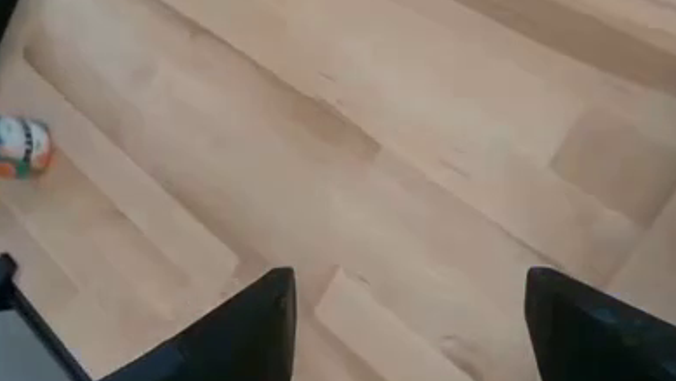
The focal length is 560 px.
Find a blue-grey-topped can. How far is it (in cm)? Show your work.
Pixel: (4, 147)
Opposite edges: (2, 175), (7, 117)
Apparent size = √((7 − 2)² + (175 − 117)²) = 58 px
True size ≈ 5.8 cm
Depth = focal length × true size ÷ apparent size = 560 × 5.8 ÷ 58 = 56.0 cm
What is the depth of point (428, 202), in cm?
38.6
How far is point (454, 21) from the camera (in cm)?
38.8
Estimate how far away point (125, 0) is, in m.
0.54
